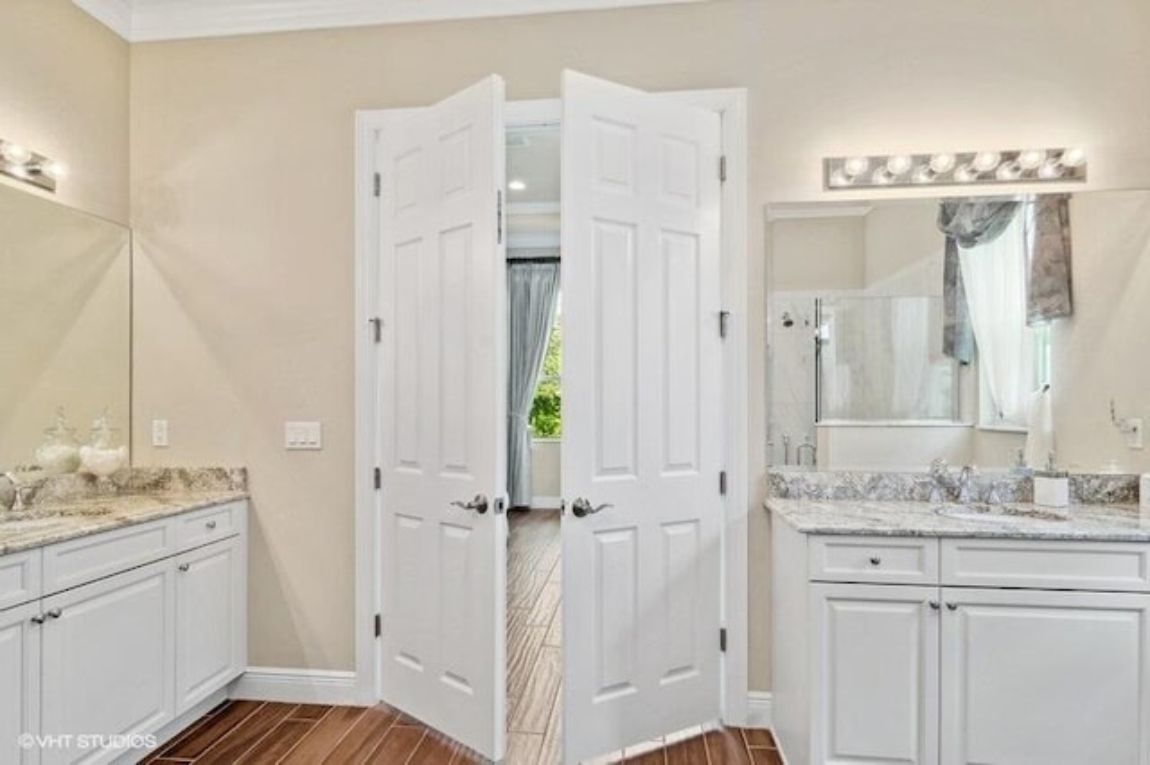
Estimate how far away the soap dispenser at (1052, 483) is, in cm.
232.8
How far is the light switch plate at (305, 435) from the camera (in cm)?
280.1
